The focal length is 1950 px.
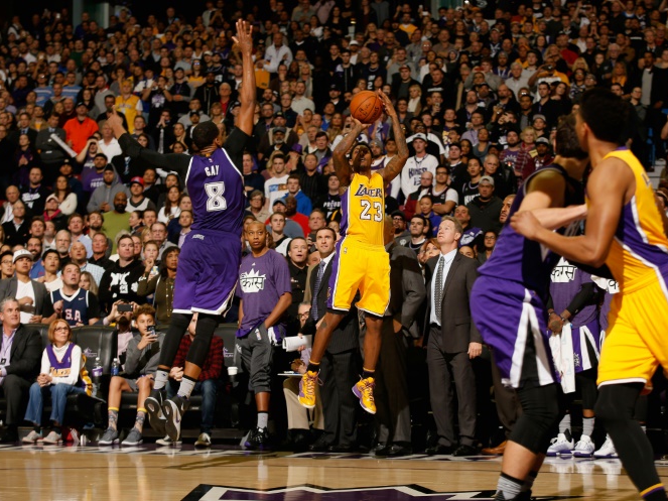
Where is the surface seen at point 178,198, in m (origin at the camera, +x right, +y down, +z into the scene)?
(-2.15, -0.73, 27.11)

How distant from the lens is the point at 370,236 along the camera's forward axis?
16.9 metres

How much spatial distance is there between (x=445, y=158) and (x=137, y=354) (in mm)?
8501

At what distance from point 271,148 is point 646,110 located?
5960 millimetres

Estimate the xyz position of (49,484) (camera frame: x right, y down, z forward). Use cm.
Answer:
(-179, 148, 1235)

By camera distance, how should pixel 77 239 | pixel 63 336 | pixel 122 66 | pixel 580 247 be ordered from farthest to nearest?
pixel 122 66, pixel 77 239, pixel 63 336, pixel 580 247

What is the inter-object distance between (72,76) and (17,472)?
24.3m

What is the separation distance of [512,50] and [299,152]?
4656 mm

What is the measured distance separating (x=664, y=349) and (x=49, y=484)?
5012 mm

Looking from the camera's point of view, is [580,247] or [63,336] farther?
[63,336]

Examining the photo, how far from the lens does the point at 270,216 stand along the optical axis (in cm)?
2516

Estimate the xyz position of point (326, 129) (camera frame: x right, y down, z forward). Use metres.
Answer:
(-0.11, -1.89, 30.59)

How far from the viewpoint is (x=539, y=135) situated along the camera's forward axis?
2603cm

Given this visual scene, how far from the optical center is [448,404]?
57.1 feet

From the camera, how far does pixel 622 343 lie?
8.84 m

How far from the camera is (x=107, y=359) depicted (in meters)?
20.8

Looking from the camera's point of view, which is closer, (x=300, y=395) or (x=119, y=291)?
(x=300, y=395)

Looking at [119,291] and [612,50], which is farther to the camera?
[612,50]

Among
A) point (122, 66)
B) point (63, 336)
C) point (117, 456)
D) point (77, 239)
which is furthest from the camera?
point (122, 66)

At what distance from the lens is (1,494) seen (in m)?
11.3

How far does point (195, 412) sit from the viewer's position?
19398 mm

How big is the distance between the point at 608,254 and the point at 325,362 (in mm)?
9741

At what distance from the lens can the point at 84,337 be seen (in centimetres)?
2112
